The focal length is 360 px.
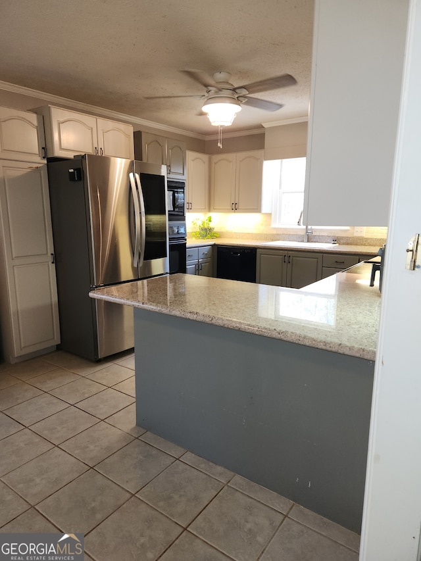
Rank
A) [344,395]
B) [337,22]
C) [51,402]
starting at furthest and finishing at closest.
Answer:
[51,402] → [344,395] → [337,22]

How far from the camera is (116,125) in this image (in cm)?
352

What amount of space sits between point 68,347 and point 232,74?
2.89 metres

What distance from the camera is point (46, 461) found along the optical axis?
6.48 ft

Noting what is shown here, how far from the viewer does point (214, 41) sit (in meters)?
2.41

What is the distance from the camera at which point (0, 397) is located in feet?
8.75

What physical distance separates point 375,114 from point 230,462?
1691mm

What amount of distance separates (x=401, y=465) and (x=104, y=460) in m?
1.62

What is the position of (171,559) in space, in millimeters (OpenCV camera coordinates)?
(-152, 1085, 1404)

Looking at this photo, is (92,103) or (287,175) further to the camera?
(287,175)

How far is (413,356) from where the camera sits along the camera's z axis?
2.62 feet

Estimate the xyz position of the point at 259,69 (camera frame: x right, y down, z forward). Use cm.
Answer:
(40, -171, 292)

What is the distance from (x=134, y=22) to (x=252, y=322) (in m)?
1.98

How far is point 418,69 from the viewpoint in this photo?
72cm

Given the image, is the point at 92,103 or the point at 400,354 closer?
the point at 400,354

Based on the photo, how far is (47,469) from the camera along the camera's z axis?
191cm

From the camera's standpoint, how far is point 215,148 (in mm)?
5570

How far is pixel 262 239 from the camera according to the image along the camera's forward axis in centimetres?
540

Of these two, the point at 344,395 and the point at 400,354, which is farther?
the point at 344,395

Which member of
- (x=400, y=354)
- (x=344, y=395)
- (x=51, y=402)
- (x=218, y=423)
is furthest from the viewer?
(x=51, y=402)

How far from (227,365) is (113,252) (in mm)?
1844

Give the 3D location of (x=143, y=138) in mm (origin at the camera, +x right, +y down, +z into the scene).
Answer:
(-748, -1592, 4043)

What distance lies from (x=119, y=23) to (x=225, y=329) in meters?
1.97
